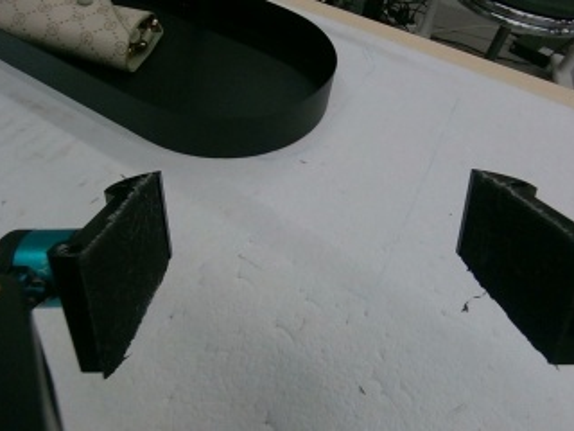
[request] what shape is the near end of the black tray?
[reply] it's rounded, like the end of an oval.
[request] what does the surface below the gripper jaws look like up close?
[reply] it's white and slightly rough, with small dents and scuffs.
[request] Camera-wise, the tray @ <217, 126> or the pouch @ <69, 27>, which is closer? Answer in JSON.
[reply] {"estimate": "tray"}
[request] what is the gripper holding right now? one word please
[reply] nothing
